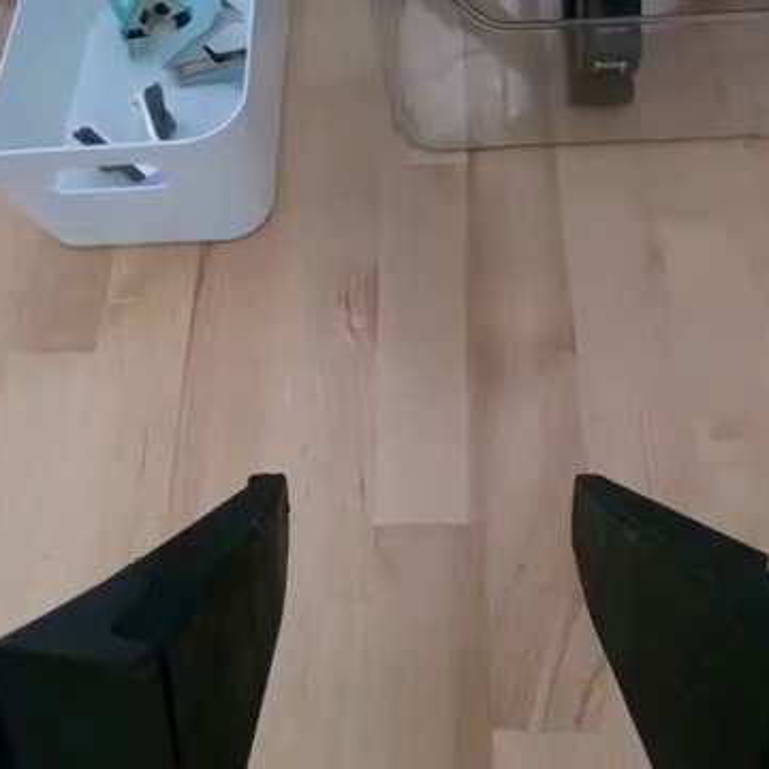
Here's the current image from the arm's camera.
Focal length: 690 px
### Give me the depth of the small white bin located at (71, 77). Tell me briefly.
The camera is 15.4 inches from the small white bin located at (71, 77).

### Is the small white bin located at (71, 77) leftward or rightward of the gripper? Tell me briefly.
I'm going with left.

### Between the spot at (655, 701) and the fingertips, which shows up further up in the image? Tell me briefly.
In the image, the fingertips appear further up.

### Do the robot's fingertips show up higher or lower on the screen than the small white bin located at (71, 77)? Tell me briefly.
In the picture, the robot's fingertips appear lower than the small white bin located at (71, 77).

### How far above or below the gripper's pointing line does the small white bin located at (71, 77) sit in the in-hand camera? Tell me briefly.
Move 3.5 inches up.

